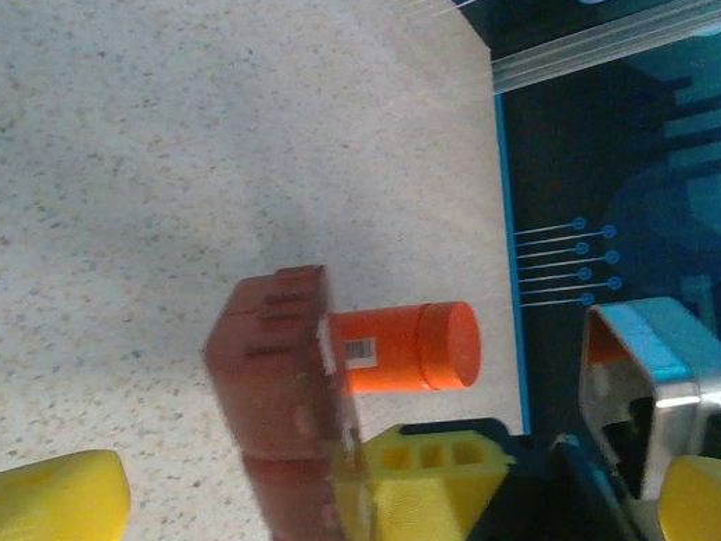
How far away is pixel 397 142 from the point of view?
0.514m

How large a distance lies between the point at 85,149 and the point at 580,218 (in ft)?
2.235

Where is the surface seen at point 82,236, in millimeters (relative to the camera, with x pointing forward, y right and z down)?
(243, -123, -15)

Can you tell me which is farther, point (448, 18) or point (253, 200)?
point (448, 18)

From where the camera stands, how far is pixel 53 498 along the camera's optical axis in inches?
3.04

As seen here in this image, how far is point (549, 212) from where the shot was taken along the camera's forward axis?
794 millimetres

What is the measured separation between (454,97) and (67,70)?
49.1 cm

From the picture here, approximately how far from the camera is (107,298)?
24.9 centimetres

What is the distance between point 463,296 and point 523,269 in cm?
24.5

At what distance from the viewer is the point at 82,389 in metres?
0.233

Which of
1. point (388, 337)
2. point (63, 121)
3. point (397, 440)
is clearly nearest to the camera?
point (397, 440)

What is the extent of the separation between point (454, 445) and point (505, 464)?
18 millimetres

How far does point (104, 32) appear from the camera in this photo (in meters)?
0.267

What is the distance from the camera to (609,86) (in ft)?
2.513

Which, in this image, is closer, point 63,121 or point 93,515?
point 93,515

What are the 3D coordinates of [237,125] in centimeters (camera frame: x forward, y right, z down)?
(33.6, -7.5, -8.8)

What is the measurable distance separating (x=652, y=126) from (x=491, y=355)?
1.295 ft

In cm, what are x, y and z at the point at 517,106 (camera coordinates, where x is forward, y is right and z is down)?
(84.2, 24.8, -25.8)

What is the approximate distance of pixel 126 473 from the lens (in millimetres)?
244

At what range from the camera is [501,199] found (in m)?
0.763

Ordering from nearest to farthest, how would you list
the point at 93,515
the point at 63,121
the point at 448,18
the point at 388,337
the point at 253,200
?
the point at 93,515, the point at 63,121, the point at 388,337, the point at 253,200, the point at 448,18

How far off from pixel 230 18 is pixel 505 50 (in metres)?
0.584

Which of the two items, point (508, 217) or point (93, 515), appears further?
point (508, 217)
